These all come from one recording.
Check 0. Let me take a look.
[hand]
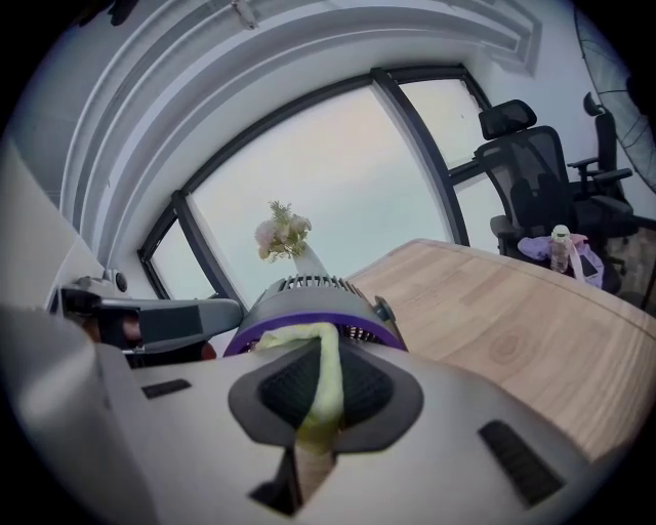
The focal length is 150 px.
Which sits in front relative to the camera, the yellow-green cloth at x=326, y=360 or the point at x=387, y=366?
The point at x=387, y=366.
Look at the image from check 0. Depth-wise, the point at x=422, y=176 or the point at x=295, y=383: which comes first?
The point at x=295, y=383.
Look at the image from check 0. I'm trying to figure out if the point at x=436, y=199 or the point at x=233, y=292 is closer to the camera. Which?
The point at x=436, y=199.
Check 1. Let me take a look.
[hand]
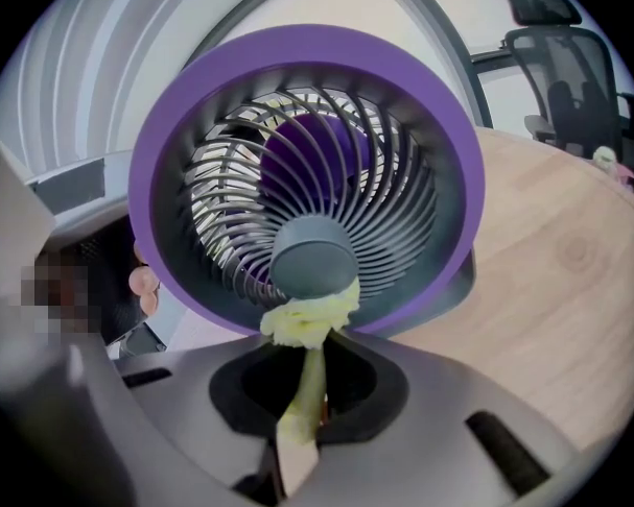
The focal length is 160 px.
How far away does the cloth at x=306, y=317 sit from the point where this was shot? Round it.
10 centimeters.
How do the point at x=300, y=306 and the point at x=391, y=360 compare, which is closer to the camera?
The point at x=391, y=360.
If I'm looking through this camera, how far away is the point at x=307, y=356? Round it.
9 centimeters.
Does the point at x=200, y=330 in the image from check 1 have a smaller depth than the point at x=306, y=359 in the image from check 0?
No.
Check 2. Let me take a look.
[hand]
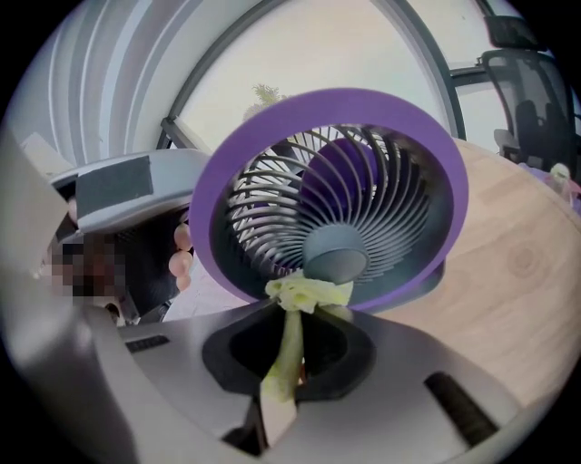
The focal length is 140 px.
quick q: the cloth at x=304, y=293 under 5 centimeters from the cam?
No.
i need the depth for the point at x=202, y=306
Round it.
37 centimeters.
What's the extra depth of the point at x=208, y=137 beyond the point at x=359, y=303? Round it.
73 centimeters.
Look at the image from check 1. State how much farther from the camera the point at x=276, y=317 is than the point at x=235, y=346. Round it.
3 centimeters.
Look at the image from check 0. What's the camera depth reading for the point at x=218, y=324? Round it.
9 centimeters.
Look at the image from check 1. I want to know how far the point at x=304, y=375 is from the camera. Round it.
9 centimeters.
